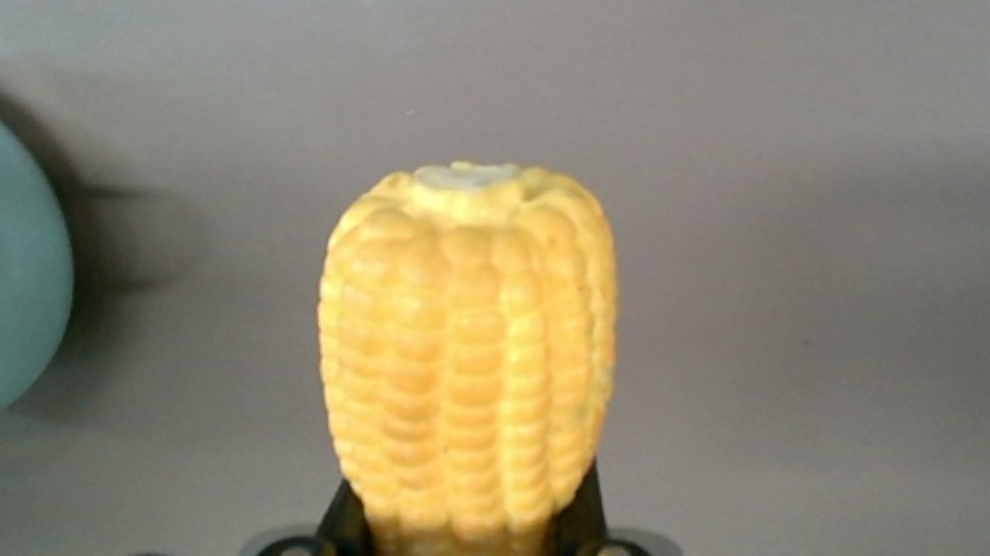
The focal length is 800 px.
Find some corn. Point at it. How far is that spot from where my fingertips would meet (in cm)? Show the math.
Where the fingertips would meet: pixel (479, 497), depth ≈ 16.4 cm
Corn: pixel (470, 290), depth ≈ 11.4 cm
Forward = object depth − fingertip depth = 11.4 − 16.4 = -5.0 cm
Right of the fingertips ≈ 0.2 cm
Down from the fingertips ≈ -4.8 cm
Distance = √(forward² + right² + down²) = √((-5.0)² + 0.2² + (-4.8)²) = 6.9 cm
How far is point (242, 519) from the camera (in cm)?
58.1
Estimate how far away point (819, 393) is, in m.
0.49
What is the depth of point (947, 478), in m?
0.48
